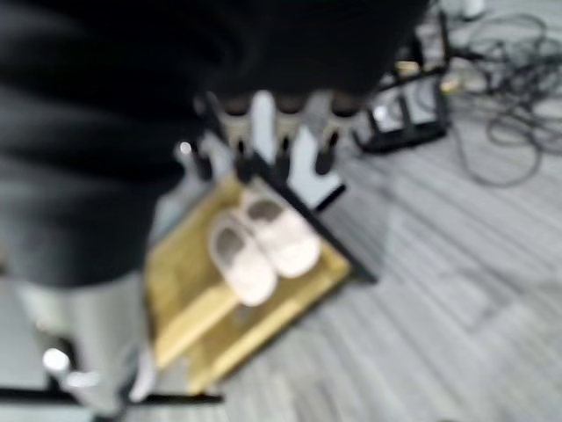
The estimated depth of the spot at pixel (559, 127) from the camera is 24 in.
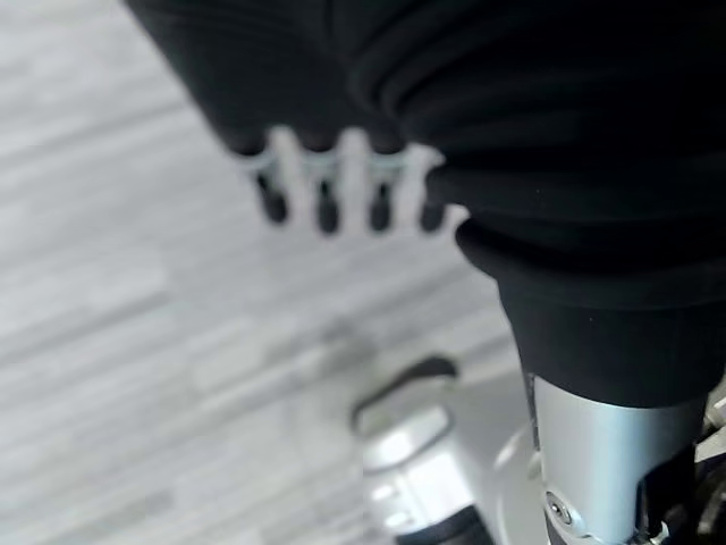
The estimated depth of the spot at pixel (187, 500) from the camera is 20 in.
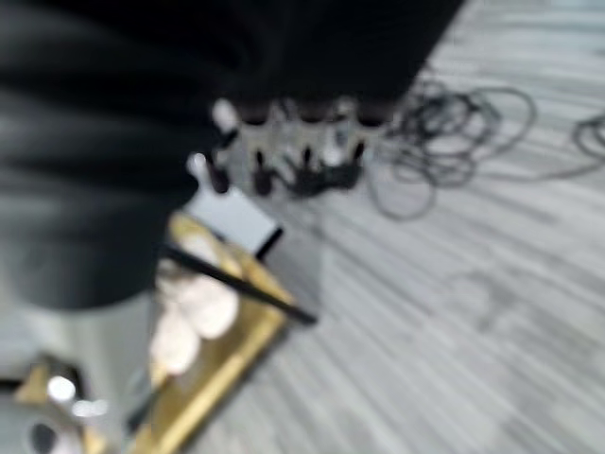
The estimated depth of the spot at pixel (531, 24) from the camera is 34 in.
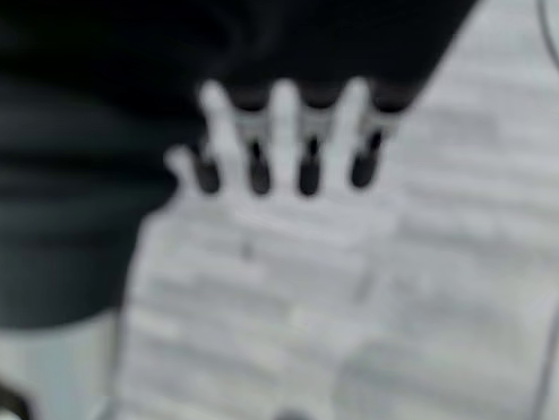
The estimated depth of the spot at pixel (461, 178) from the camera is 27 in.
